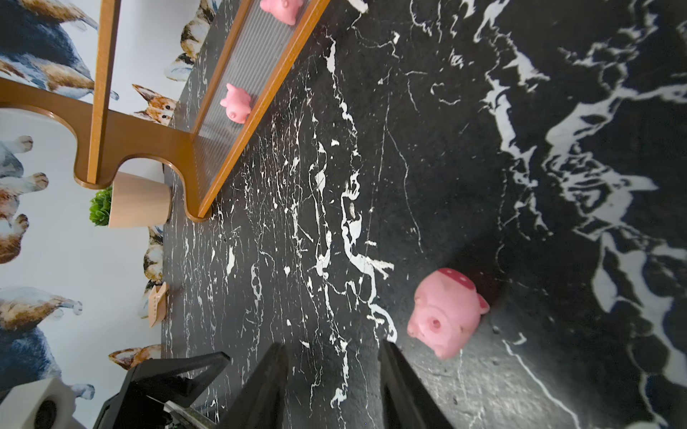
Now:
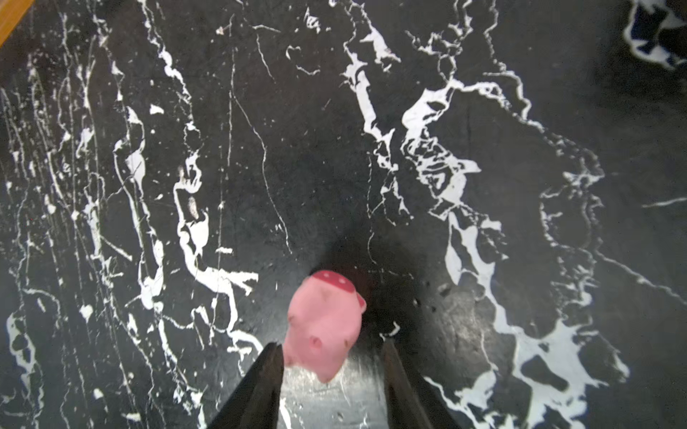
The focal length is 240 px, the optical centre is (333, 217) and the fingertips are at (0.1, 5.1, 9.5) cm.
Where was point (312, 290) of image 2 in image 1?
[435, 280]
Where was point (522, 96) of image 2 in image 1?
out of view
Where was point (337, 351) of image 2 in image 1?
[454, 335]
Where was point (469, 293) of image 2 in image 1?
[627, 326]
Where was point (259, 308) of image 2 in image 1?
[393, 291]
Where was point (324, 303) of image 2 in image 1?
[444, 292]
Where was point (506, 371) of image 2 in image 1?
out of view
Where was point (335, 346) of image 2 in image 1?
[452, 330]
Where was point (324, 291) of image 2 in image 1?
[445, 283]
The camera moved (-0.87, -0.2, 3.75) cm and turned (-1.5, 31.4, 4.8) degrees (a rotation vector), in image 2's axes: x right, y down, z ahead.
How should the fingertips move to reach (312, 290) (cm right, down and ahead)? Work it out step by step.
Match in image 1: (435, 280)
Lens distortion: small
Corrected for the turn = (435, 280) rotated by (1.5, -31.4, -4.8) degrees = (302, 266)
Shift in y = 266 - 290 = -24 px
Pixels from centre = 266 - 217 = 49 px
Depth = (focal length * move down - pixels from centre * move ahead) / shift = (240 * (-0.2) - 49 * 3.75) / (-24) = (-48 - 183.75) / (-24) = -231.75 / (-24) = 9.7 cm
Right of the camera ≈ -0.8 cm
Down from the camera ≈ 2.7 cm
Offset = (right, down, depth) - fingertips = (-0.8, 2.7, 9.7) - (0.1, 5.1, 9.5) = (-0.9, -2.4, 0.2) cm
Between the fingers? no
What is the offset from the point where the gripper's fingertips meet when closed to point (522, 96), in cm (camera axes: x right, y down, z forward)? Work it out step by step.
Match in image 1: out of view, so can't triangulate
Estimated depth ≈ 10.7 cm
Right of the camera ≈ 8.4 cm
Down from the camera ≈ -5.0 cm
Offset = (right, down, depth) - fingertips = (8.4, -5.0, 10.7) - (0.1, 5.1, 9.5) = (8.3, -10.1, 1.2) cm
Between the fingers? no
